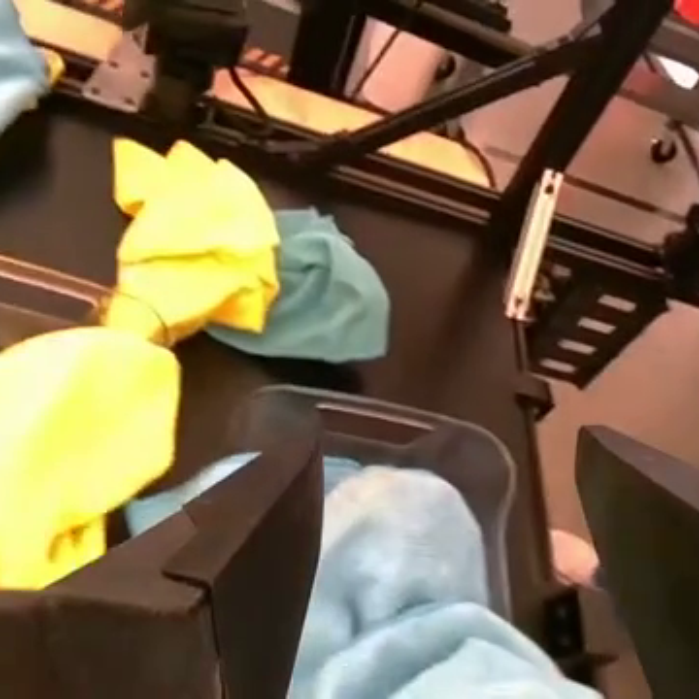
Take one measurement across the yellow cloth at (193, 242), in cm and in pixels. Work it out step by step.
True size ~ 14.3 cm
Endpoints: (189, 334), (199, 150)
Apparent size = sqrt((199 - 189)**2 + (334 - 150)**2) = 184 px
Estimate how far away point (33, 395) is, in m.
0.270
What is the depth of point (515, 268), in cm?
65.0
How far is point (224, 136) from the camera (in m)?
0.631
